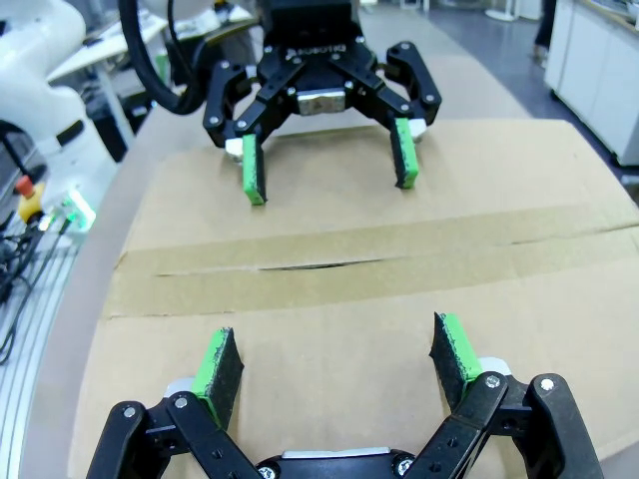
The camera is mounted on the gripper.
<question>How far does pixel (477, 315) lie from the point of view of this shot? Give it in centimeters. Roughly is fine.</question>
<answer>Estimated at 15 centimeters.</answer>
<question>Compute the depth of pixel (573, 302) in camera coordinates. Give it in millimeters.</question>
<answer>Roughly 146 millimeters.</answer>
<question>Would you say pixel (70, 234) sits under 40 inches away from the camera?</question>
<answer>yes</answer>
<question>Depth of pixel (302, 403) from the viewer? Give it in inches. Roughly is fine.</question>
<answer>5 inches or so.</answer>
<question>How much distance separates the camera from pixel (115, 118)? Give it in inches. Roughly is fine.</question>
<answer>Pixel (115, 118) sits about 60 inches away.</answer>
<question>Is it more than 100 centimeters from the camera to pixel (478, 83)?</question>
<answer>no</answer>
